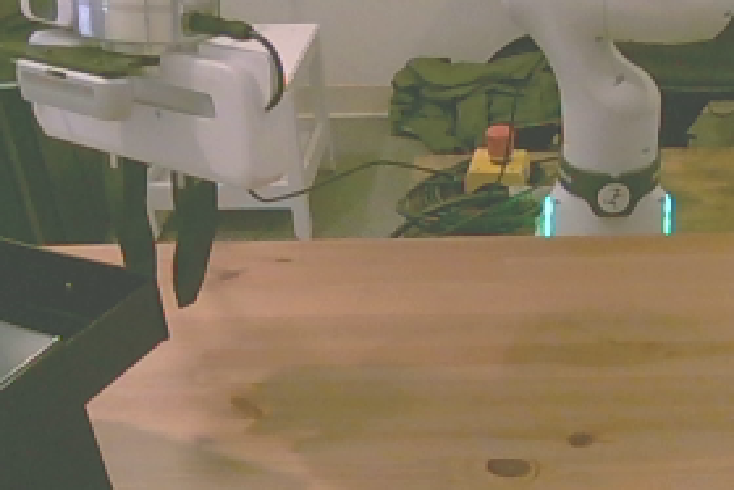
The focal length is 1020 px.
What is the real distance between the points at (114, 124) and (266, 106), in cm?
11.8
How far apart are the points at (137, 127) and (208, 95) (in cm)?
6.6
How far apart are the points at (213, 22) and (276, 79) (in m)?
0.05
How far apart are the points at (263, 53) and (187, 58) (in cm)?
4.9
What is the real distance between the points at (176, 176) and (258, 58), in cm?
10.3
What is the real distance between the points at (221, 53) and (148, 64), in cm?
5.4
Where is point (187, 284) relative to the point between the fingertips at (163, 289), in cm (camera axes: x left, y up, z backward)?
-2.4, 0.3, 2.7
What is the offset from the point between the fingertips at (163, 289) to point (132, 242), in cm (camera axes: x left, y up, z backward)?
1.9, 3.2, 0.6
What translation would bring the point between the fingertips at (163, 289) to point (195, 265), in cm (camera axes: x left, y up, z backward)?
-2.9, 1.5, 2.9
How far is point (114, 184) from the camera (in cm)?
67.5
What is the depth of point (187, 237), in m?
0.65
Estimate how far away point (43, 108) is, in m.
0.68
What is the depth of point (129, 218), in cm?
68.4
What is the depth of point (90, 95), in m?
0.65
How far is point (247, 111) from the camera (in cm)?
58.4
